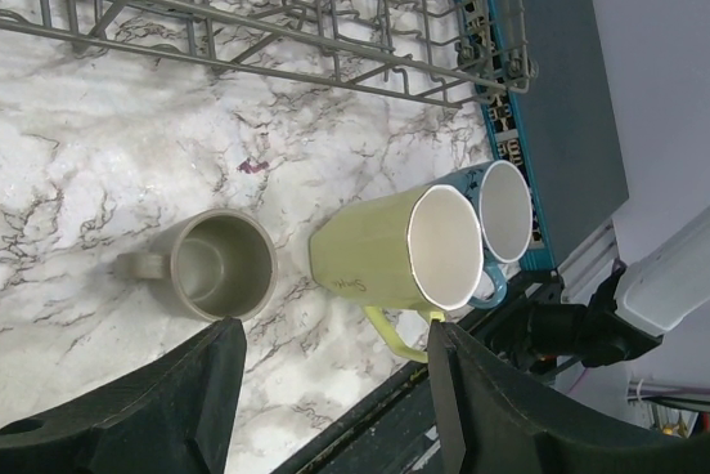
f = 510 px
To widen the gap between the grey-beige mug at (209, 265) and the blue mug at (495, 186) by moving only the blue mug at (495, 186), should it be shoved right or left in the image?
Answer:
Right
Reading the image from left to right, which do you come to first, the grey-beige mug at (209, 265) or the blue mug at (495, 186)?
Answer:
The grey-beige mug
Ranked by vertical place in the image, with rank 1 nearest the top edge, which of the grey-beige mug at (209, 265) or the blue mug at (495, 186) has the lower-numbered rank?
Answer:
The blue mug
